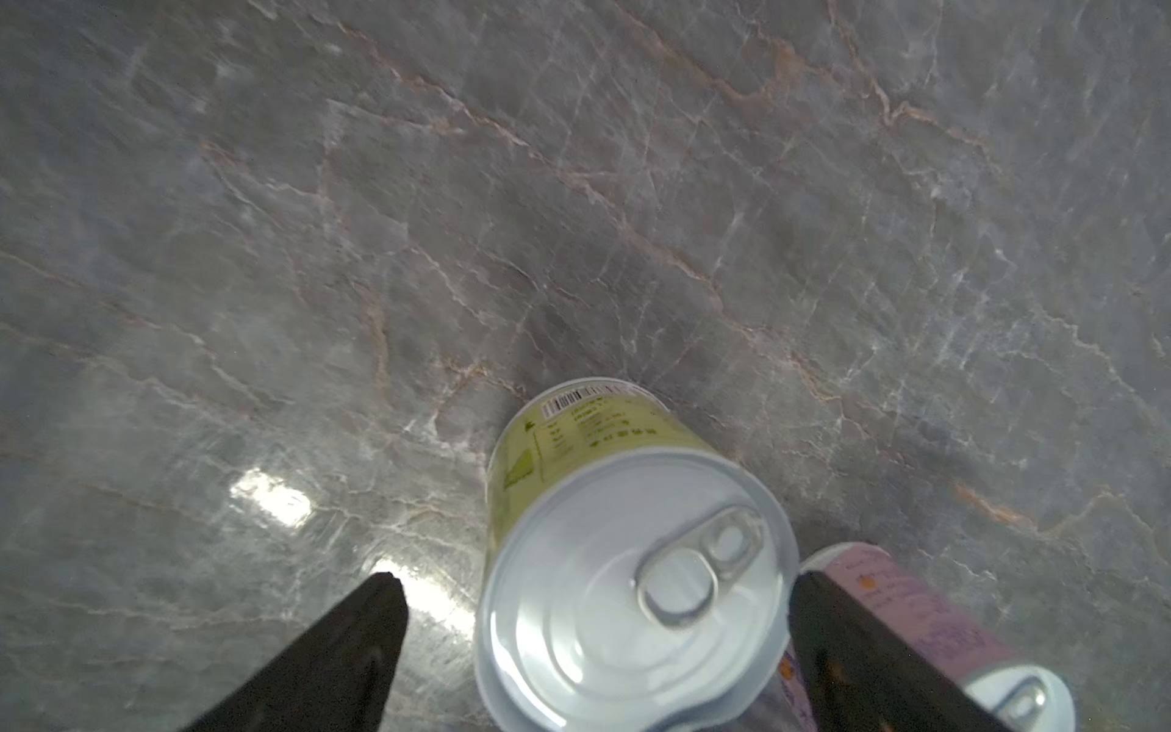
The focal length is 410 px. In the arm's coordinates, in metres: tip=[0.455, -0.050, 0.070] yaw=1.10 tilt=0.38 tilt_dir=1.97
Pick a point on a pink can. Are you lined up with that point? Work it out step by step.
Pink can: at (1014, 687)
Going straight down, the gripper lands at: (590, 593)
Offset right in the image ~ 0.134 m
Offset up in the image ~ -0.051 m
Image right, in the arm's axes = (cos(yaw), sin(yaw)) = (cos(1.10), sin(1.10)) = (0.454, 0.891)
Image up, in the arm's axes = (-sin(yaw), cos(yaw)) = (-0.891, 0.454)
Move = offset right * image right + offset up * image up = 0.134 * (0.454, 0.891) + (-0.051) * (-0.891, 0.454) = (0.106, 0.096) m
New position = tip + move = (0.455, -0.050) + (0.106, 0.096) = (0.561, 0.046) m
Distance to move = sqrt(0.106**2 + 0.096**2) = 0.143 m
Lined up (within 0.02 m)? 0.143 >= 0.02, so no
